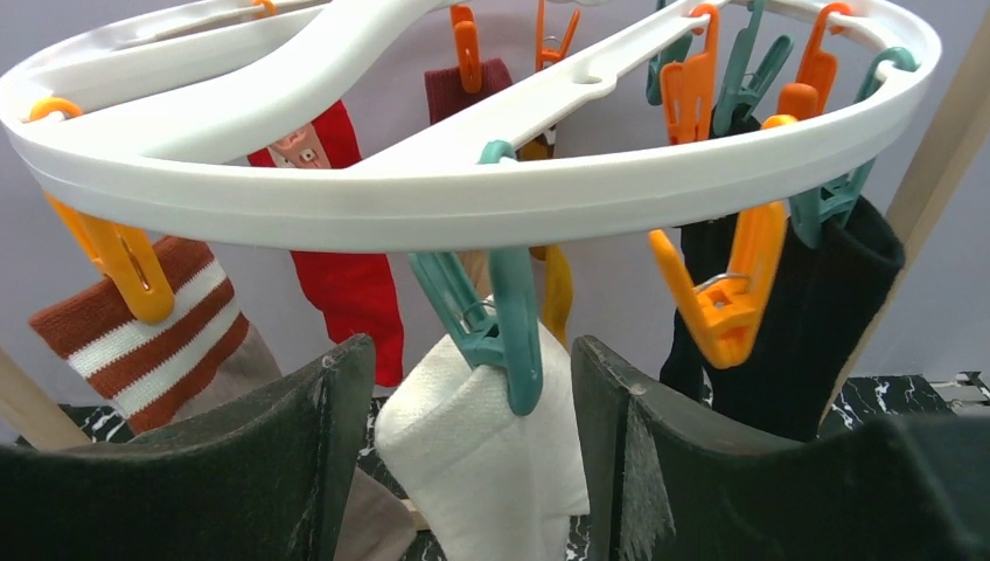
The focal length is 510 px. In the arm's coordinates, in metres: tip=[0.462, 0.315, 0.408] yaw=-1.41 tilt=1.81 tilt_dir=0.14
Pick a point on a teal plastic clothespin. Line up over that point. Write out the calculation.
Teal plastic clothespin: at (504, 320)
Going straight down, the gripper lands at: (469, 345)
Offset right in the picture ~ 0.012 m
Offset up in the picture ~ -0.010 m (measured parallel to the ground, though from here the point appears above the landing spot)
Picture right, in the arm's axes = (cos(yaw), sin(yaw)) = (cos(-1.41), sin(-1.41)) = (0.160, -0.987)
Picture up, in the arm's axes = (-sin(yaw), cos(yaw)) = (0.987, 0.160)
Move = offset right * picture right + offset up * picture up = 0.012 * (0.160, -0.987) + (-0.010) * (0.987, 0.160) = (-0.008, -0.013) m
New position = tip + move = (0.462, 0.315) + (-0.008, -0.013) = (0.454, 0.302) m
Length of the move = sqrt((-0.008)**2 + (-0.013)**2) = 0.015 m
Lined up already (within 0.02 m)? 0.015 < 0.02, so yes
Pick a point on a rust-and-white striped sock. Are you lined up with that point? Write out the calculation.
Rust-and-white striped sock: at (140, 339)
Going straight down, the gripper lands at: (469, 345)
Offset right in the picture ~ -0.120 m
Offset up in the picture ~ 0.024 m
Picture right, in the arm's axes = (cos(yaw), sin(yaw)) = (cos(-1.41), sin(-1.41)) = (0.160, -0.987)
Picture up, in the arm's axes = (-sin(yaw), cos(yaw)) = (0.987, 0.160)
Move = offset right * picture right + offset up * picture up = -0.120 * (0.160, -0.987) + 0.024 * (0.987, 0.160) = (0.004, 0.122) m
New position = tip + move = (0.462, 0.315) + (0.004, 0.122) = (0.466, 0.437) m
Length of the move = sqrt(0.004**2 + 0.122**2) = 0.122 m
Lined up (within 0.02 m)? 0.122 >= 0.02, so no
